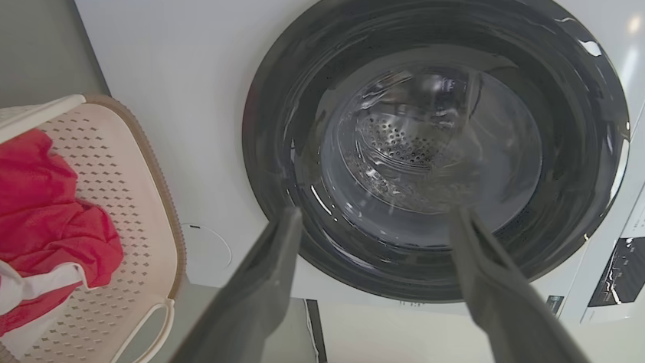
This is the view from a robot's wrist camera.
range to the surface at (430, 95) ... 49.5 cm
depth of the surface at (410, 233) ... 61.8 cm
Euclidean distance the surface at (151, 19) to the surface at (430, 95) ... 38.2 cm
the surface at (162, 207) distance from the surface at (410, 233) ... 37.5 cm
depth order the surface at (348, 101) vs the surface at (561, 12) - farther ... The surface at (348, 101)
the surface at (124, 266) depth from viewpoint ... 57.6 cm
